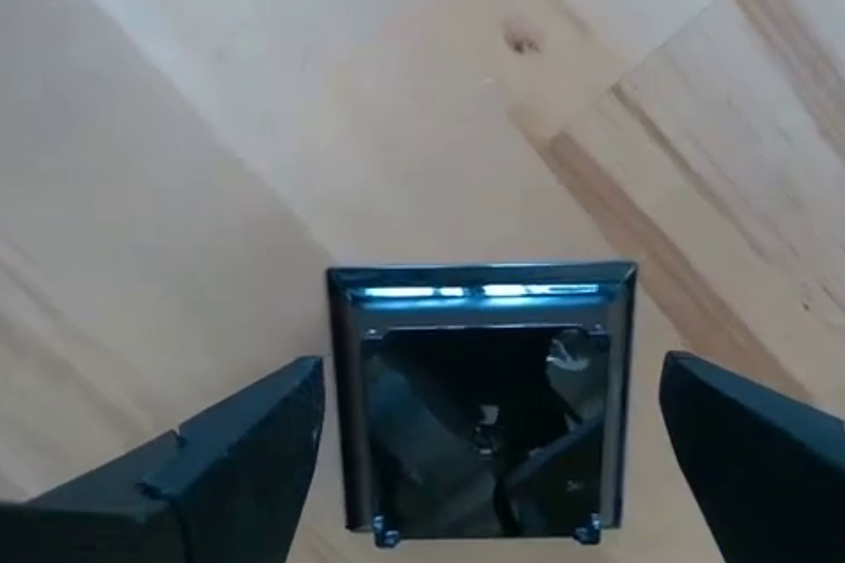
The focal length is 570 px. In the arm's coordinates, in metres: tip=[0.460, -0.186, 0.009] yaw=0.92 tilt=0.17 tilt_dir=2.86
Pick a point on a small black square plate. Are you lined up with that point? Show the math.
Small black square plate: pixel (480, 347)
Where the gripper would land: (501, 371)
Offset right in the picture ≈ -0.004 m
Offset up in the picture ≈ 0.004 m
Picture right, in the arm's axes = (cos(yaw), sin(yaw)) = (cos(0.92), sin(0.92)) = (0.606, 0.796)
Picture up, in the arm's axes = (-sin(yaw), cos(yaw)) = (-0.796, 0.606)
Move = offset right × picture right + offset up × picture up = -0.004 × (0.606, 0.796) + 0.004 × (-0.796, 0.606) = (-0.006, -0.001) m
New position = tip + move = (0.460, -0.186) + (-0.006, -0.001) = (0.454, -0.187) m
Distance to move = √((-0.006)² + (-0.001)²) = 0.006 m
Lined up (within 0.02 m)? 0.006 < 0.02, so yes
